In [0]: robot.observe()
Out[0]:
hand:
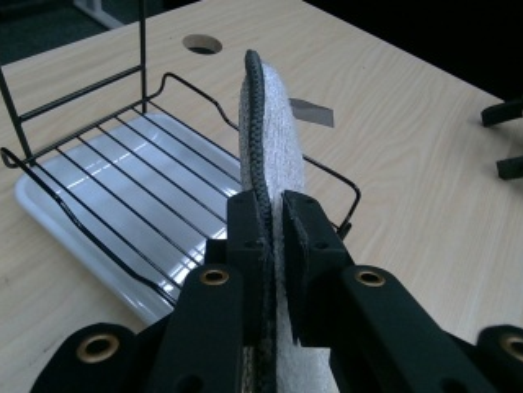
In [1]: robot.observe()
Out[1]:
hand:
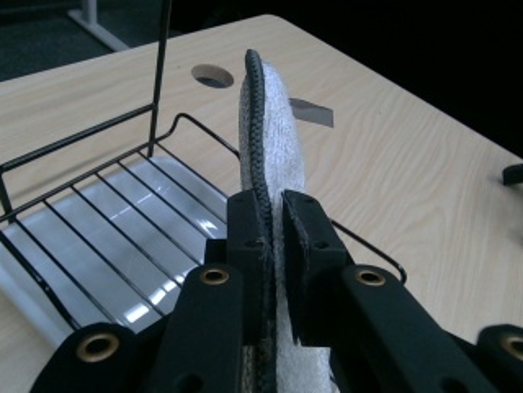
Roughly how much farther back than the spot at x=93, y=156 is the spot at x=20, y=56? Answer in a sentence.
Taking the spot at x=93, y=156 as the reference, the spot at x=20, y=56 is farther away by 1187mm.
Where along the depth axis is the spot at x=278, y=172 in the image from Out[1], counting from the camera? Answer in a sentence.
The estimated depth of the spot at x=278, y=172 in the image from Out[1] from the camera is 129mm.
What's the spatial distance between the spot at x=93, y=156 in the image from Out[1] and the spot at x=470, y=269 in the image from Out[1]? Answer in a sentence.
The vector from the spot at x=93, y=156 in the image from Out[1] to the spot at x=470, y=269 in the image from Out[1] has a length of 332mm.
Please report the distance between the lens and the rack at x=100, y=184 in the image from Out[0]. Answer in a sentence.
From the lens, the rack at x=100, y=184 in the image from Out[0] is about 248mm away.
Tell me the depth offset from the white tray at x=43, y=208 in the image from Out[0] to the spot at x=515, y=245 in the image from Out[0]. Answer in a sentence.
From the viewpoint, the spot at x=515, y=245 in the image from Out[0] is farther than the white tray at x=43, y=208 in the image from Out[0] by approximately 126mm.
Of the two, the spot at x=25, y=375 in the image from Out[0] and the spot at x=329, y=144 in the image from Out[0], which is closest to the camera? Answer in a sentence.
Between the spot at x=25, y=375 in the image from Out[0] and the spot at x=329, y=144 in the image from Out[0], the one that comes first in depth is the spot at x=25, y=375 in the image from Out[0].
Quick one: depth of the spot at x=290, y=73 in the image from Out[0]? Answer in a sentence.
The spot at x=290, y=73 in the image from Out[0] is at a depth of 438mm.
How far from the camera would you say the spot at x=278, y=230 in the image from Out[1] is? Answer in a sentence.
The distance between the lens and the spot at x=278, y=230 in the image from Out[1] is 110mm.
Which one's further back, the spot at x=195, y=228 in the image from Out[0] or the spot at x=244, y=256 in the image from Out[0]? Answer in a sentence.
Ranking the spot at x=195, y=228 in the image from Out[0] and the spot at x=244, y=256 in the image from Out[0] by depth, the farther comes out as the spot at x=195, y=228 in the image from Out[0].
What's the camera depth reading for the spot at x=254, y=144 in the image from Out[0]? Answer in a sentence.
The spot at x=254, y=144 in the image from Out[0] appears at a camera distance of 125mm.
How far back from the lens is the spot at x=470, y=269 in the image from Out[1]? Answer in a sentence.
The spot at x=470, y=269 in the image from Out[1] appears at a camera distance of 322mm.
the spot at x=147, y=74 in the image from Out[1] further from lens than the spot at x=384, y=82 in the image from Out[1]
no
